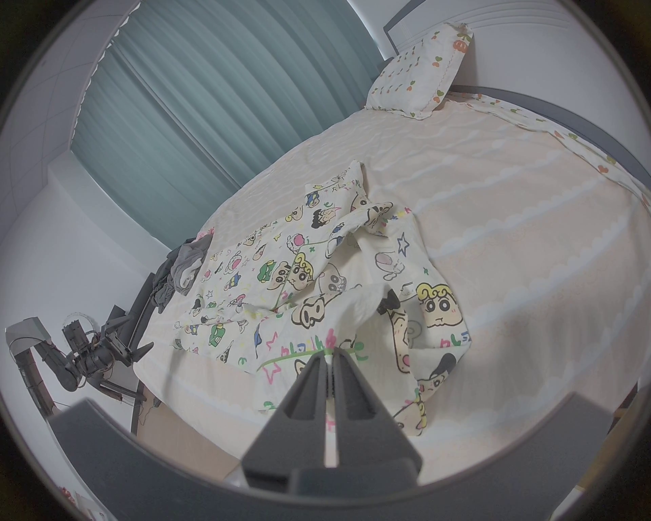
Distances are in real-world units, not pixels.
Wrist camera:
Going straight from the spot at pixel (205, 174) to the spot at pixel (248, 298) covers 178.9cm.
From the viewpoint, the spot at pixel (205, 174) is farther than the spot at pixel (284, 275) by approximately 114.9cm.
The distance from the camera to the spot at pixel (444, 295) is 12.7cm.
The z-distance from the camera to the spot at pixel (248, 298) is 29.6cm.
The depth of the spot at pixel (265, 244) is 38.2cm.
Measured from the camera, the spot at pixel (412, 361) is 10.4cm away.
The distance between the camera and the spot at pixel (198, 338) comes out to 30.6cm.
